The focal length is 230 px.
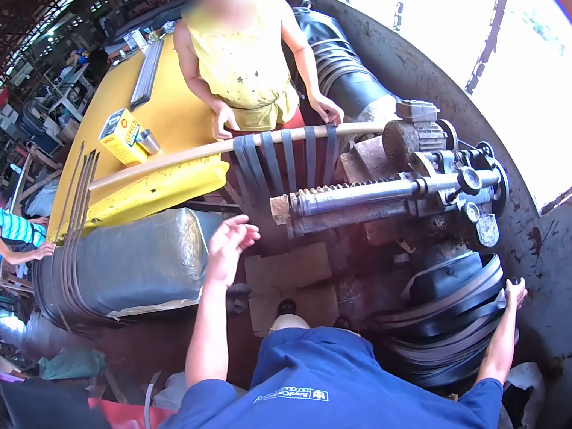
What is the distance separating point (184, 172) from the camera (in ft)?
2.72

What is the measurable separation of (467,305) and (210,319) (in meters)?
0.68

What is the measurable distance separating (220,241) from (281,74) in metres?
0.72

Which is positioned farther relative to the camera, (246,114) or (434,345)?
(246,114)

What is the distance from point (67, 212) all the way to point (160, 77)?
1.08 metres

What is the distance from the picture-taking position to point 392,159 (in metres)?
0.70

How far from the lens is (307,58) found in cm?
79.9

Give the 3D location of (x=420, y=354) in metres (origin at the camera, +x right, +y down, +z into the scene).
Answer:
(0.412, 0.409, 0.513)

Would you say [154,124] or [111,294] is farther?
[154,124]

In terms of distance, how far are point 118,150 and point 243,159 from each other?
548mm

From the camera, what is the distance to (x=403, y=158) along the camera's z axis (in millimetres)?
633

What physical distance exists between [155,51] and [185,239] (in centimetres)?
192.4

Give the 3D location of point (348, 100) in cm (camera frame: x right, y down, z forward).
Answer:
(30.9, -55.3, 100.5)

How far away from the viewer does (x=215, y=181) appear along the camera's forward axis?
0.89m

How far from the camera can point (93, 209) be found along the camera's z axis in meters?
0.84

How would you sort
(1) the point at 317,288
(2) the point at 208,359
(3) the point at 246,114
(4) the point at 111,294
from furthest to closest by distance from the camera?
1. (1) the point at 317,288
2. (3) the point at 246,114
3. (4) the point at 111,294
4. (2) the point at 208,359

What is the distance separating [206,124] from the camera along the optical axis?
37.52 inches

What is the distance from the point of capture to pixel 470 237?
0.50 meters

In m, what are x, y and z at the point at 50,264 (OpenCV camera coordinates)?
(-1.216, 0.247, 0.702)

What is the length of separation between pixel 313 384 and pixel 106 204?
107.9cm

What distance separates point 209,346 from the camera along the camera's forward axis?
0.35 metres

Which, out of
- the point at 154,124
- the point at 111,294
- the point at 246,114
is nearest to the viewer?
the point at 111,294
